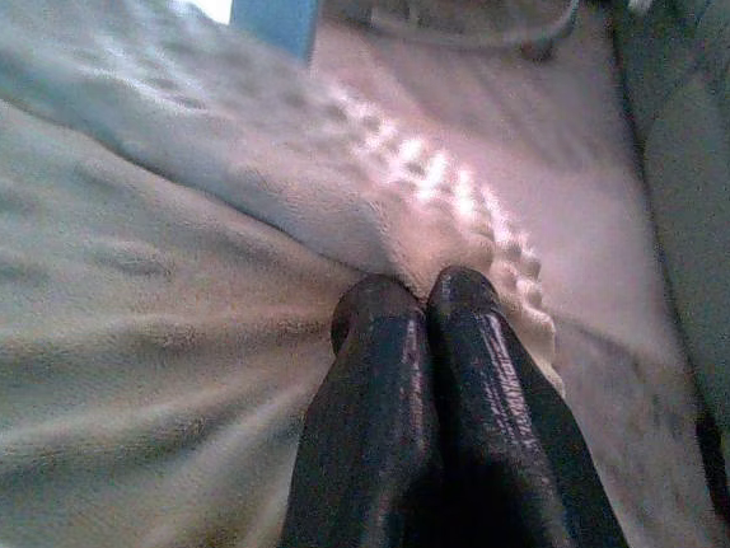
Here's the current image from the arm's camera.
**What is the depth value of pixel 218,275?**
4.0 inches

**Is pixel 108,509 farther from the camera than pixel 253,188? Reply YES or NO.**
NO

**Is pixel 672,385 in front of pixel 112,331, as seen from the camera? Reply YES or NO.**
NO

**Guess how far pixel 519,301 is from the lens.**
4.5 inches

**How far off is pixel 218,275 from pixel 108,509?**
1.7 inches

